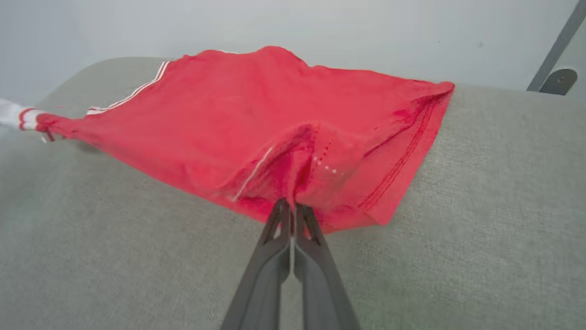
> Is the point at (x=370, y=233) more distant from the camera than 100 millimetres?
yep
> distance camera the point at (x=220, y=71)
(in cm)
37.4 centimetres
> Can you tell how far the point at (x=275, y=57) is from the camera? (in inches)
14.3 inches
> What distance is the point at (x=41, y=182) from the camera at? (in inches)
12.0 inches
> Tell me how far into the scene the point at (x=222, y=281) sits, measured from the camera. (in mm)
201 millimetres
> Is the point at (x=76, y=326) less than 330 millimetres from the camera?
yep
